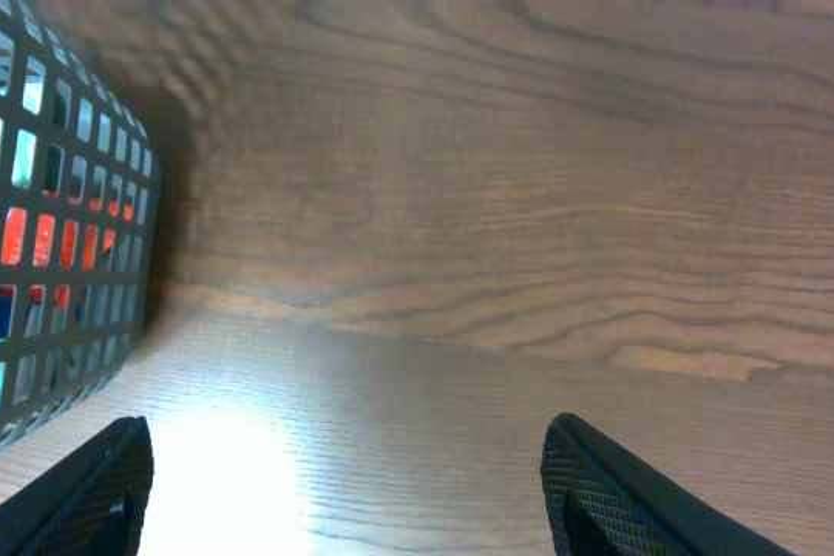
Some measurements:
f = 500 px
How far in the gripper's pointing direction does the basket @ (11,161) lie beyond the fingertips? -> Roughly 143 mm.
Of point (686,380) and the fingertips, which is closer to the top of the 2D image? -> Point (686,380).
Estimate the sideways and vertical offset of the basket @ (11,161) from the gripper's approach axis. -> 148 mm left, 27 mm up.
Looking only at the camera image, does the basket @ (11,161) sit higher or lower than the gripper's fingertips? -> Higher.
